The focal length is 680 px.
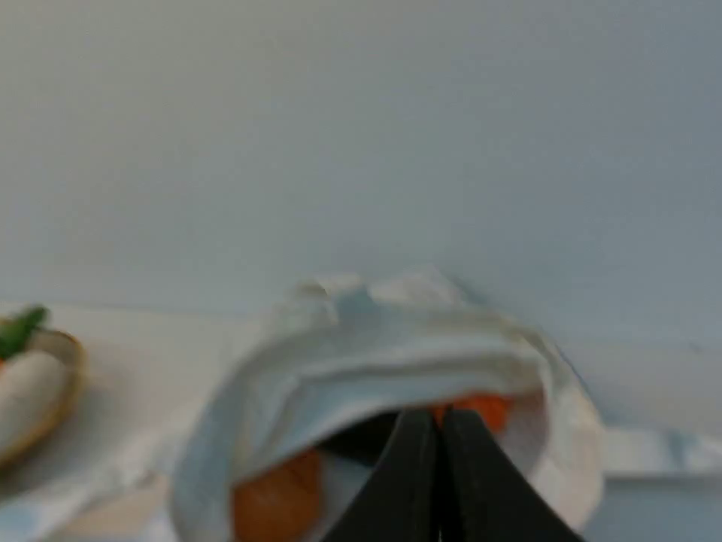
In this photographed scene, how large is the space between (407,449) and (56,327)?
1.766ft

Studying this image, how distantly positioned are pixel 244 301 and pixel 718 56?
44.2 cm

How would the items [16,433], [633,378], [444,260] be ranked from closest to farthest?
[16,433]
[633,378]
[444,260]

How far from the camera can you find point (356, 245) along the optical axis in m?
0.600

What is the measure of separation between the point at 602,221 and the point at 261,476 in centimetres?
34.9

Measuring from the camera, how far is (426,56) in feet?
1.677

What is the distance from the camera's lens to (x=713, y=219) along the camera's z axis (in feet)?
1.790

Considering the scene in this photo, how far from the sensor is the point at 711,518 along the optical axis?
371 mm

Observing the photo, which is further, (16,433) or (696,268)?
(696,268)

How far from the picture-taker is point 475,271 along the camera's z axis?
59.8cm

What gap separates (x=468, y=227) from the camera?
57.9 cm

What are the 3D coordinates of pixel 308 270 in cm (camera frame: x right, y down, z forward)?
(-4.7, 0.0, 62.0)

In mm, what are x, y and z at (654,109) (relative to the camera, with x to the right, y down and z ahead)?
(222, -122, 505)

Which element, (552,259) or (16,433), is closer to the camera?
(16,433)

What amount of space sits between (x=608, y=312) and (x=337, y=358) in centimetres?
30.6

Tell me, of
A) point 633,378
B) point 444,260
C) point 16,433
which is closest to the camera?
point 16,433

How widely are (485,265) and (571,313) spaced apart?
0.309 ft

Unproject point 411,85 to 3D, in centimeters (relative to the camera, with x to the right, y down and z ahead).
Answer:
(3.9, -14.3, 52.4)

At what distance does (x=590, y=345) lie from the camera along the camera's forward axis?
0.541 m

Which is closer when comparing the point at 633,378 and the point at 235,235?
the point at 633,378

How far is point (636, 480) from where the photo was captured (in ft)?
1.309

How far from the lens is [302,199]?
0.586 meters
